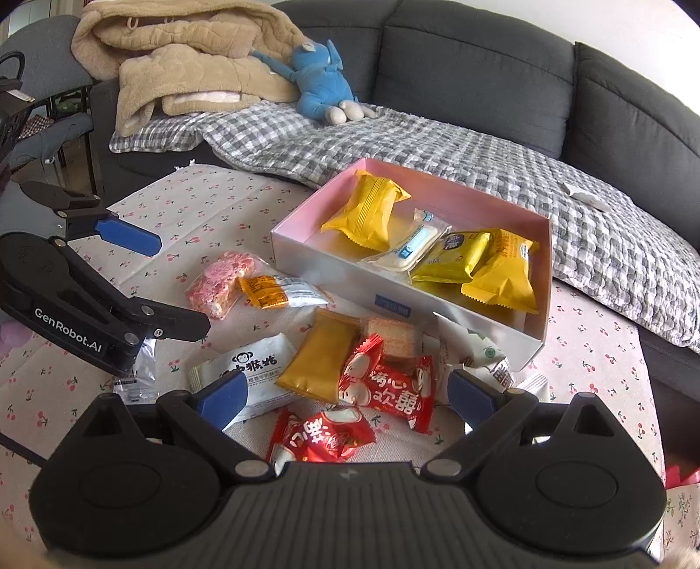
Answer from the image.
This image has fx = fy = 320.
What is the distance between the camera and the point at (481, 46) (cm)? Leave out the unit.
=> 64.3
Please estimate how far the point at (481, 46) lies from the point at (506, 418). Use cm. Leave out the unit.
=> 97.9
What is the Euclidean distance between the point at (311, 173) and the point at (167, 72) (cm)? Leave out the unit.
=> 50.9
